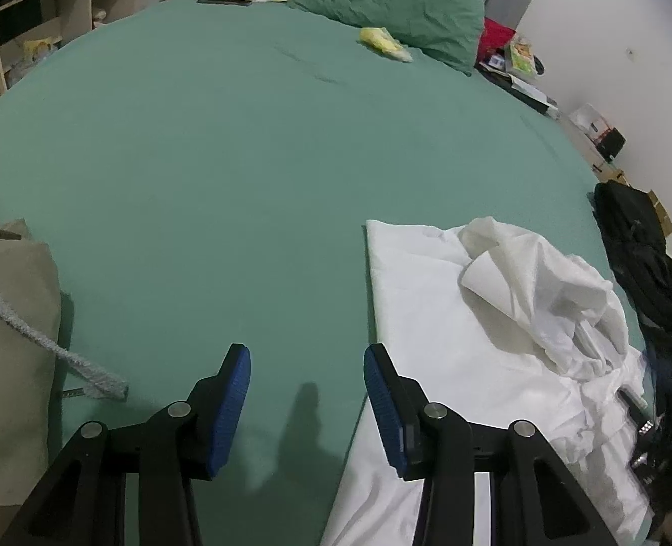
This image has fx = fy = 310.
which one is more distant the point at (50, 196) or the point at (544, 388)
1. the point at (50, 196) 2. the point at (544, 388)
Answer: 2
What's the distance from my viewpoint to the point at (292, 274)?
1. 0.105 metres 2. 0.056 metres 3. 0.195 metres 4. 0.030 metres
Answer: 3
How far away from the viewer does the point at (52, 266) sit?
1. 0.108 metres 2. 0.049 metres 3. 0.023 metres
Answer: 1
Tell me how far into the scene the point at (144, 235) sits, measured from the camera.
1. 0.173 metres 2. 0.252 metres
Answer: 1
